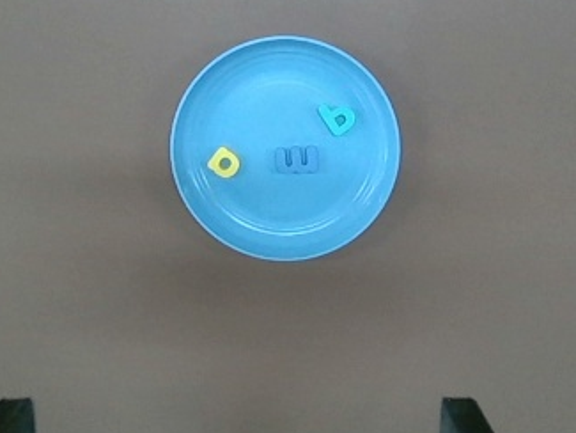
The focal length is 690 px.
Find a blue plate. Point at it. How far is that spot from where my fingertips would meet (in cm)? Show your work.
Where the fingertips would meet: at (240, 413), depth ~ 16.4 cm
Blue plate: at (284, 149), depth ~ 61.4 cm
Forward = object depth - fingertip depth = 61.4 - 16.4 = 45.0 cm
Right of the fingertips ~ 1.1 cm
Down from the fingertips ~ -6.5 cm
Straight-line distance = sqrt(forward**2 + right**2 + down**2) = sqrt(45.0**2 + 1.1**2 + (-6.5)**2) = 45.5 cm
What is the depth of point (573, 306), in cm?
64.8
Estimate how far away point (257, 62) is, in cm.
59.5
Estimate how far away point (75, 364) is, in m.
0.664
